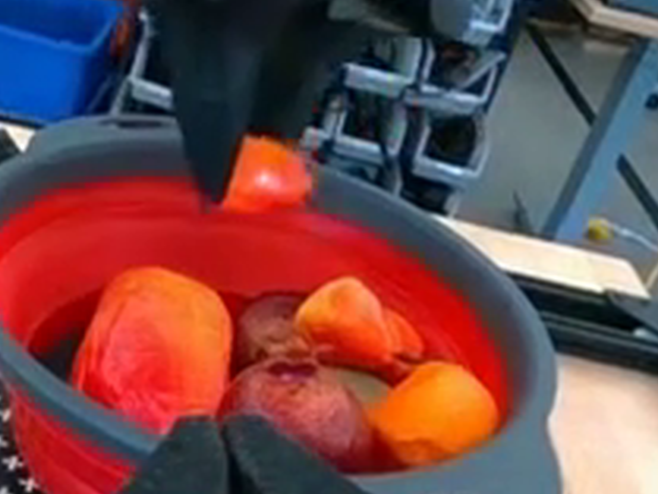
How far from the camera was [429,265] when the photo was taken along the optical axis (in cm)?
40.4

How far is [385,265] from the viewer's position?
0.414 metres

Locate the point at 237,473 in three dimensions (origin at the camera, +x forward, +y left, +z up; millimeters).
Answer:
(91, 8, -20)

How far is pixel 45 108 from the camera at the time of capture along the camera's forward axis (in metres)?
2.320

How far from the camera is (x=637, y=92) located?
2.651 metres

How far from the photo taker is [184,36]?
34.5cm

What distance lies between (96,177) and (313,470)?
31.3 centimetres

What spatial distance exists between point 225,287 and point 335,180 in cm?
6.2

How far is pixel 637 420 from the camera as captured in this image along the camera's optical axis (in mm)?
757

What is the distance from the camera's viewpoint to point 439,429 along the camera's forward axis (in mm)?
308

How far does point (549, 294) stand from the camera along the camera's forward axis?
0.844 meters

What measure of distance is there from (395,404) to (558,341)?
0.508 meters

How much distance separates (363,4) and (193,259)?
12.2 centimetres

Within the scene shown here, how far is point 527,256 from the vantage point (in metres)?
0.936

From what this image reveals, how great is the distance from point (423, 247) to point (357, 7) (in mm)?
98

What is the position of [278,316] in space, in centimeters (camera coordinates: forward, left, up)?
(38.5, 2.0, -2.6)

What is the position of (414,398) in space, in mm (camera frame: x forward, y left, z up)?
(317, -24, -46)
